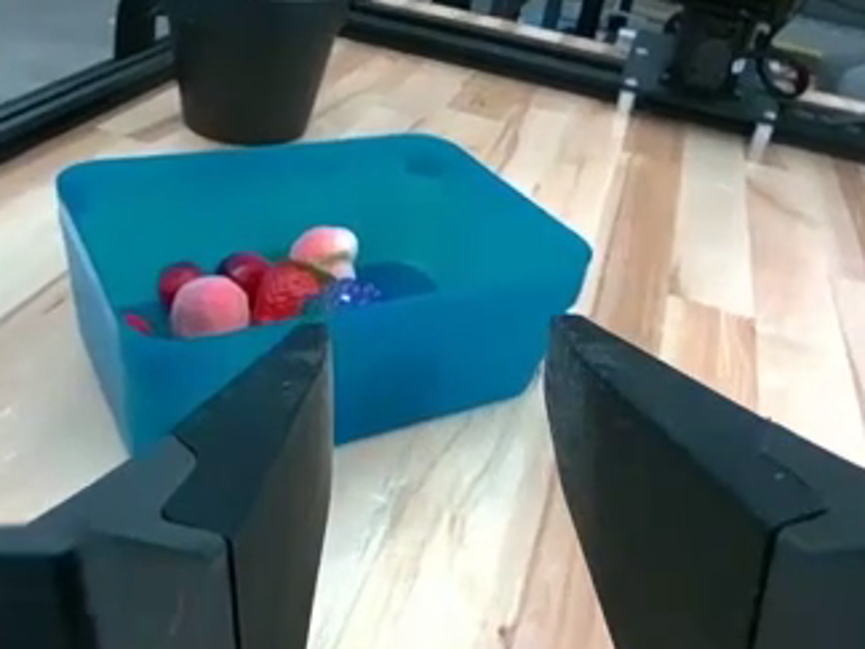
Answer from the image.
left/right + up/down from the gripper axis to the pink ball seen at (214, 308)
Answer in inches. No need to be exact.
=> 3 left, 4 down
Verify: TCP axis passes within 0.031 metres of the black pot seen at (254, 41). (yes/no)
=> no
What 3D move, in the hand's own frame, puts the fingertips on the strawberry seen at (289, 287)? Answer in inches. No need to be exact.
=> 2 left, 4 down, 9 forward
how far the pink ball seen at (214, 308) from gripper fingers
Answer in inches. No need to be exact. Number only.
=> 9
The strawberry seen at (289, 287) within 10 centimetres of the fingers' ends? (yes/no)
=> no
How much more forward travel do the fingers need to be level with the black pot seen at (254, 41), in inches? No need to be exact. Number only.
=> 16
